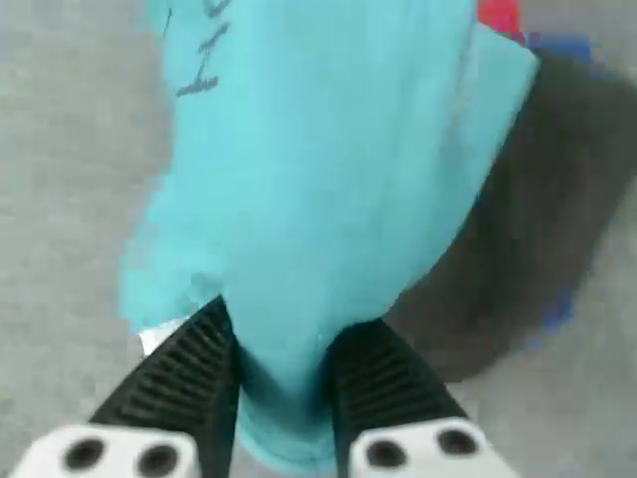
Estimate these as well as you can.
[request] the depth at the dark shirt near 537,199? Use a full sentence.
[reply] The dark shirt near 537,199 sits 25.6 cm from the camera.
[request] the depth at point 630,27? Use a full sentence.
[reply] Point 630,27 sits 24.2 cm from the camera.
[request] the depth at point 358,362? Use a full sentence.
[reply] Point 358,362 sits 10.0 cm from the camera.
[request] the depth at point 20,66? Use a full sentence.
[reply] Point 20,66 sits 25.0 cm from the camera.
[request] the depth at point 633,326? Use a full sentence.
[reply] Point 633,326 sits 26.5 cm from the camera.
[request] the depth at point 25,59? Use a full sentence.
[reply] Point 25,59 sits 25.0 cm from the camera.
